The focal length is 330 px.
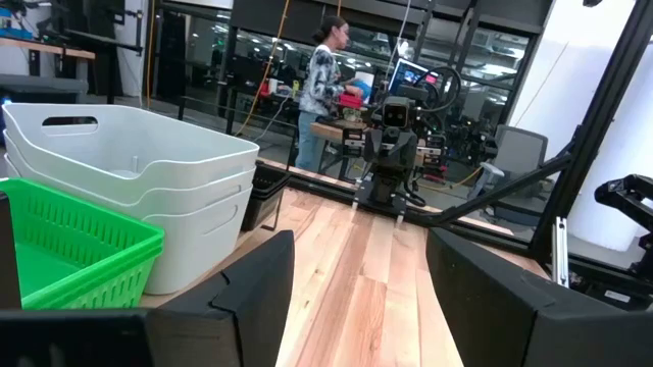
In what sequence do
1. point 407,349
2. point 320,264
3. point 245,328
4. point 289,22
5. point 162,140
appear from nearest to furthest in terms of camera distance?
1. point 245,328
2. point 407,349
3. point 162,140
4. point 320,264
5. point 289,22

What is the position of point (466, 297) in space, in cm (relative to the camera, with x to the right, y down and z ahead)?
(3.4, 2.7, 8.1)

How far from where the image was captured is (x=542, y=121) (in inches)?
131.36

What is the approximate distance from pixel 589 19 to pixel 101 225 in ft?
13.978

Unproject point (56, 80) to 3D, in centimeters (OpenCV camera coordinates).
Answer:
(-232.2, -91.1, 278.0)

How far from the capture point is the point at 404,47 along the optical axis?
12.030ft

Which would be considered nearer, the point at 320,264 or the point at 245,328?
the point at 245,328

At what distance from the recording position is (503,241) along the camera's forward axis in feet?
2.522

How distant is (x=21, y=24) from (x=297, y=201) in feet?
11.020

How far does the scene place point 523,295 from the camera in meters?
0.063

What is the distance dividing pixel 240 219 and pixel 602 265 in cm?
80.3

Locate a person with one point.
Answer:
[321,92]

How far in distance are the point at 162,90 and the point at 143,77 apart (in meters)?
0.285

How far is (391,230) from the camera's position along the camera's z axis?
0.689 metres

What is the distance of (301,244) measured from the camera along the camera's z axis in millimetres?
540

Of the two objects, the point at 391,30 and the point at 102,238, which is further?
the point at 391,30

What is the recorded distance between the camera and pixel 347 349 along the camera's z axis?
0.344 m

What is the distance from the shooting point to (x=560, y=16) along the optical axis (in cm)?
328.2
